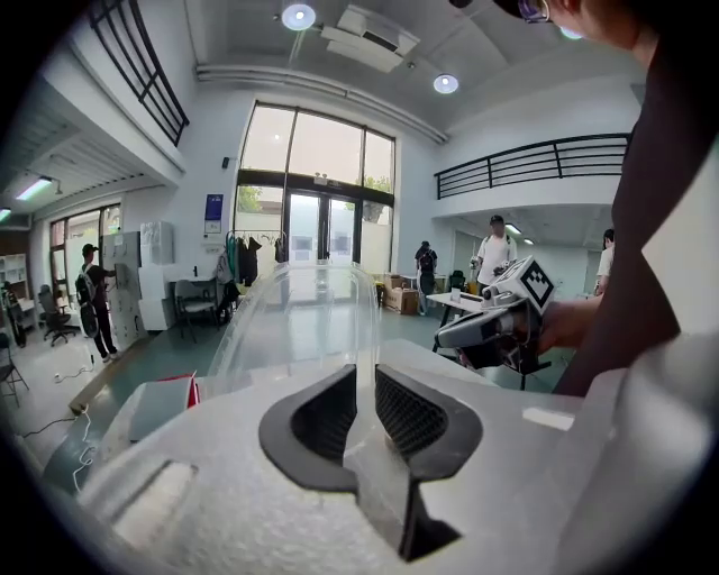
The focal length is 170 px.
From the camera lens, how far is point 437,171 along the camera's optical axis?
4.323m

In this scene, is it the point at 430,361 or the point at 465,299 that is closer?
the point at 430,361

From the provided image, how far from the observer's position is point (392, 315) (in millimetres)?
3530

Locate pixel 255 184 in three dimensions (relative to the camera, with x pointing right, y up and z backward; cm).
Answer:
(-202.9, 187.7, -264.3)

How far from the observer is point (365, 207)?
12.650 feet

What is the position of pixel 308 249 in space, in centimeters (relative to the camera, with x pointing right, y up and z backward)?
(-113.1, 70.1, -342.4)

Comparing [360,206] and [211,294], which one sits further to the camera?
[360,206]

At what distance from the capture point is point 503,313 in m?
0.201

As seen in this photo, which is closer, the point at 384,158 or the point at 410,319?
the point at 410,319

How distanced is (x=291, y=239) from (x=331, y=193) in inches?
51.60

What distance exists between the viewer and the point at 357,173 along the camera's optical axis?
3.563 metres

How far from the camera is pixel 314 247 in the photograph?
3469 millimetres

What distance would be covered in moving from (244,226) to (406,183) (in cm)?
387.3

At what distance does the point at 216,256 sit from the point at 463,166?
5808 mm

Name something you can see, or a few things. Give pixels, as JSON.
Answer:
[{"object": "clear plastic sheet", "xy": [292, 326]}]

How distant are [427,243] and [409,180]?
6.012ft

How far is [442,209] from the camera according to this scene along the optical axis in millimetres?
4228

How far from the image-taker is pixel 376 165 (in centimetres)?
375.7
